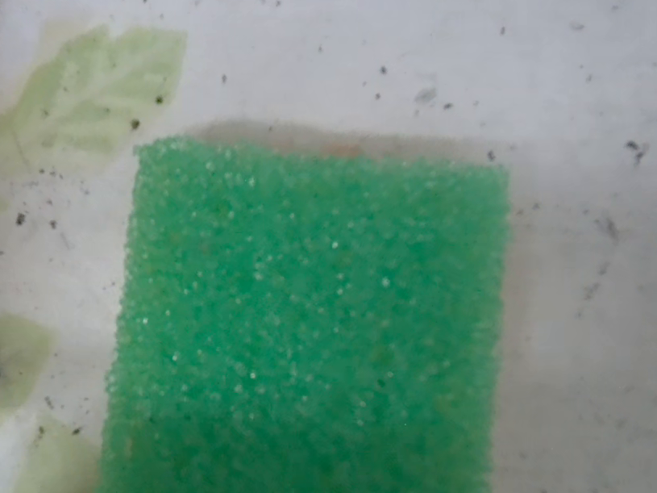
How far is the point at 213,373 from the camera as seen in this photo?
93 millimetres

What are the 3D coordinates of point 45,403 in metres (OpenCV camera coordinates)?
(-0.062, 0.032, 0.107)

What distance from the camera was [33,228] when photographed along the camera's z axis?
0.12 m

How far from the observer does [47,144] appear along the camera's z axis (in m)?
0.12

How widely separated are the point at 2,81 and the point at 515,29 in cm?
11.7

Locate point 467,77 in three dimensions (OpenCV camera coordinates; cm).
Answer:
(2.8, -3.3, 13.5)

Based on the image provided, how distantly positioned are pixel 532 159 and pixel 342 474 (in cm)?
7.7

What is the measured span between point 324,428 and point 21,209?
0.273 ft

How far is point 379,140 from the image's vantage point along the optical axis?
12.9cm

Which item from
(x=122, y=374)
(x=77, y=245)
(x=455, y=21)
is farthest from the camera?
(x=455, y=21)

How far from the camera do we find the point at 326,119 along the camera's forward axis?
0.424 ft

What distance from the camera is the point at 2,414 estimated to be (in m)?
0.10

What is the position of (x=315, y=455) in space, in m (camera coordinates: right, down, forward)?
(-0.002, 0.034, 0.091)

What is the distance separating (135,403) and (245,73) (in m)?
0.07

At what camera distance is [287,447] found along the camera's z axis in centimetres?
9.1

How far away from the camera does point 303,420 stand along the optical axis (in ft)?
0.30

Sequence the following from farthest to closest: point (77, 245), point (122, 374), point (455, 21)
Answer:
point (455, 21) → point (77, 245) → point (122, 374)

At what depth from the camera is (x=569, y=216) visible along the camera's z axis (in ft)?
0.42

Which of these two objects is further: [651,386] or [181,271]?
[651,386]

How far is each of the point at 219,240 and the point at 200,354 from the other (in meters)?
0.02

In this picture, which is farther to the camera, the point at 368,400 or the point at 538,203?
the point at 538,203

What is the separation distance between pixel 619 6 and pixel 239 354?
0.11 m

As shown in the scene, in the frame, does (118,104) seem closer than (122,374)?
No
